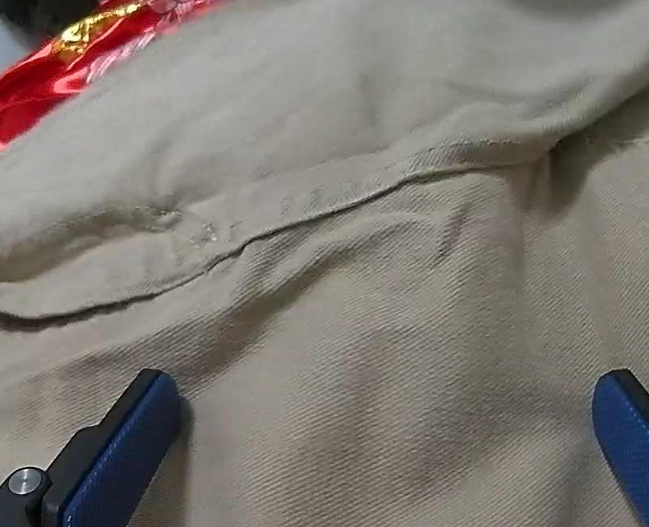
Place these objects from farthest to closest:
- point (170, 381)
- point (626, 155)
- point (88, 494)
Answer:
point (626, 155), point (170, 381), point (88, 494)

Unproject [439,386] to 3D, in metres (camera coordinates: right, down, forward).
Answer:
(0.022, 0.024, 0.094)

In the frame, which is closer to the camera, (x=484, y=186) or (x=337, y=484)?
(x=337, y=484)

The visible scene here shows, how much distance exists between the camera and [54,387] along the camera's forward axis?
115 millimetres

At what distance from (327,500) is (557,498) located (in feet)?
0.14

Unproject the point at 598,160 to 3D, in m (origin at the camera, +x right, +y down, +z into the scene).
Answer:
(0.082, -0.031, 0.130)

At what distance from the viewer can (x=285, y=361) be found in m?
0.11

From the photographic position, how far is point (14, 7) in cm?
184.0

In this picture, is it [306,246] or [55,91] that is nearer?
[306,246]

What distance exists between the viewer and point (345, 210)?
0.12 m

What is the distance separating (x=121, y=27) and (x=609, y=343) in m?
0.45

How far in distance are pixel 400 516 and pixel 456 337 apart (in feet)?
0.13

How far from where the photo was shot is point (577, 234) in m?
0.12

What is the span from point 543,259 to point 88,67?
1.242 feet

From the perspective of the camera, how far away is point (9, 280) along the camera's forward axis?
148 mm

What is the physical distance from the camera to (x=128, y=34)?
1.247 ft

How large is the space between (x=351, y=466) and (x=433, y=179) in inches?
2.97

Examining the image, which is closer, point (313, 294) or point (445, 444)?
point (445, 444)

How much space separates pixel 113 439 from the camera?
0.08 metres

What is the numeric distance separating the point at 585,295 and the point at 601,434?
35 mm

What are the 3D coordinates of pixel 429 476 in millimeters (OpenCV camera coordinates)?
(18, 40, 85)

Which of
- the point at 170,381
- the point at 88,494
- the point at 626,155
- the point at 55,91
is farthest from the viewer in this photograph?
the point at 55,91

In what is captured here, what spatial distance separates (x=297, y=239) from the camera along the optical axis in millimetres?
124
